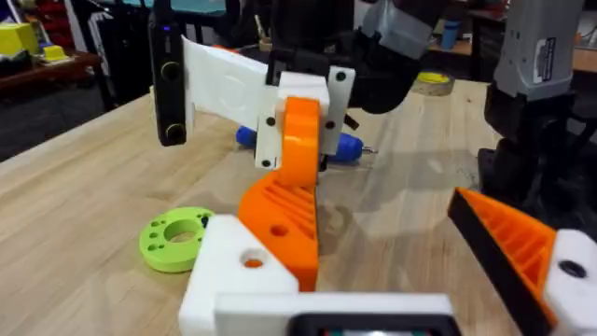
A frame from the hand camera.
**In terms of distance from the camera, by what margin does pixel (262,55) exceed pixel (99,219)?**
42.1 cm

**Now find how far pixel (183,195) is from pixel (262,55).**
50.2 cm

**Need depth of the green disc at pixel (177,239) from the camera.**
38.7 cm

**Need to know the nearer one: pixel (183,195) or pixel (78,231).**
pixel (78,231)

